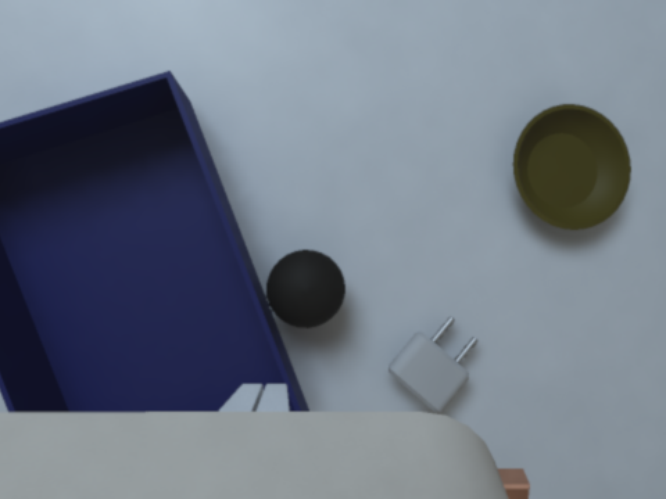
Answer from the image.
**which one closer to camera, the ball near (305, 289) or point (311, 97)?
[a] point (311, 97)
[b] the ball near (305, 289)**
b

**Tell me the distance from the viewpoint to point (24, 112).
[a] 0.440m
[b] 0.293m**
b

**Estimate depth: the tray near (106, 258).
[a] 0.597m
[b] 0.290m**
b

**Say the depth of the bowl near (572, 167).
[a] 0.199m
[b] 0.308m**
b

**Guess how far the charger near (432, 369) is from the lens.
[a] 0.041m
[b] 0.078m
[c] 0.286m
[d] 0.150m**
c

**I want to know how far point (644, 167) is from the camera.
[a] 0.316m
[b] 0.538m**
a

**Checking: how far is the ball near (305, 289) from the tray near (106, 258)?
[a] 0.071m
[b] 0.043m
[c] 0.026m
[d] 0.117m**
d

